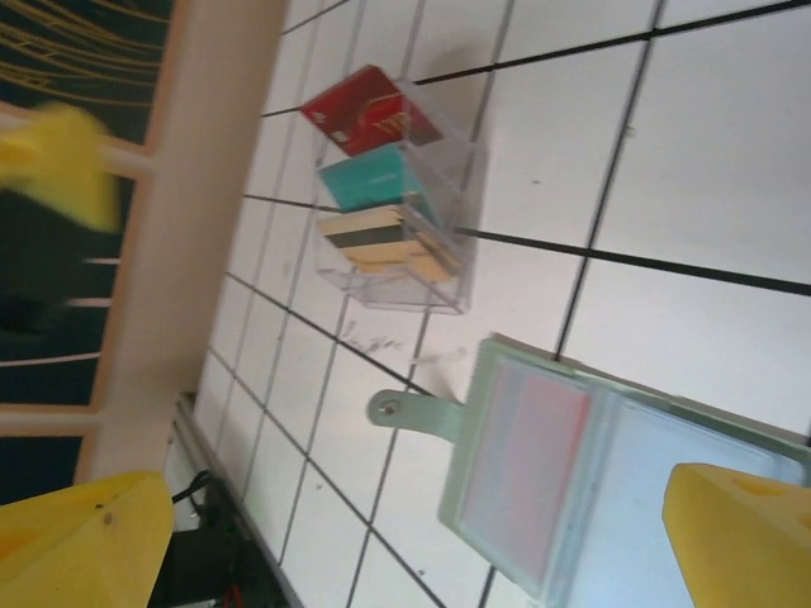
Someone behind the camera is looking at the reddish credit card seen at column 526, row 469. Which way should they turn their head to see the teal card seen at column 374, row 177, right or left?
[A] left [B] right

A

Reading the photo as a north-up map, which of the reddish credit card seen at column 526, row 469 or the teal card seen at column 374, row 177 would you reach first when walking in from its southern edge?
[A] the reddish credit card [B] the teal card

A

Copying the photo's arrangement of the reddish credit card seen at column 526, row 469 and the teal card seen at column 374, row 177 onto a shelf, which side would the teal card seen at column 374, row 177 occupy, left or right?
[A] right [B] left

B

